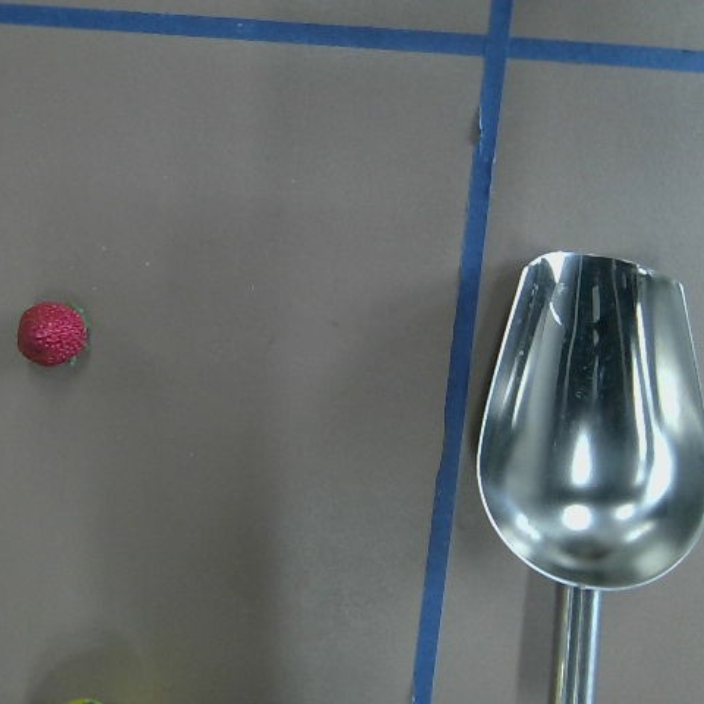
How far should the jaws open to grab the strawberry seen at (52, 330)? Approximately 3.1 cm
